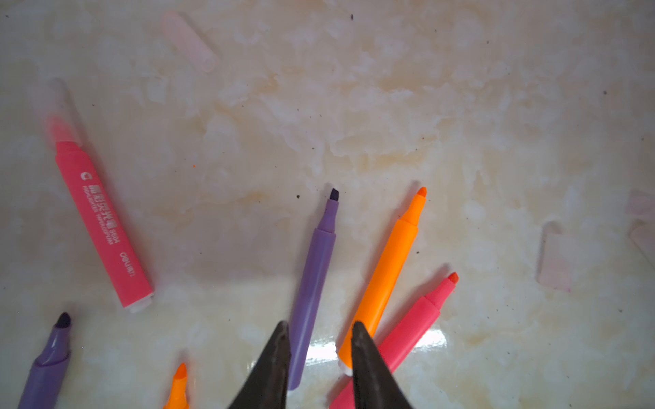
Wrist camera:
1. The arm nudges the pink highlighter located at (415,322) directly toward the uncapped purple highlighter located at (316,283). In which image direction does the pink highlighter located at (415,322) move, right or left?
Left.
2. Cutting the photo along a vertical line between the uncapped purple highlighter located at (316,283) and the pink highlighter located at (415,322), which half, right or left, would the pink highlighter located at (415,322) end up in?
Right.
